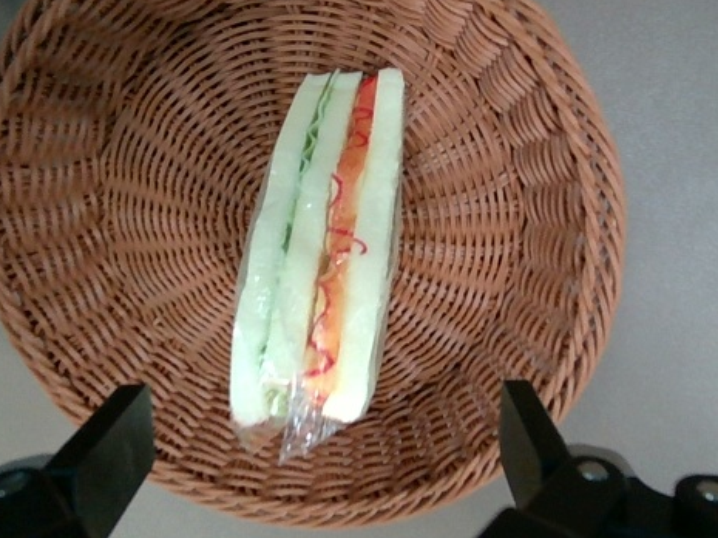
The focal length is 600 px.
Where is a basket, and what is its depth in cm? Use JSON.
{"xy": [74, 132], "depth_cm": 28.9}
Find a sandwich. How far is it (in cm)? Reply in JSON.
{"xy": [320, 248], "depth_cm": 21.6}
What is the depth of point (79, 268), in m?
0.308
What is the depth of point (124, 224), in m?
0.311
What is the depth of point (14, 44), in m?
0.248
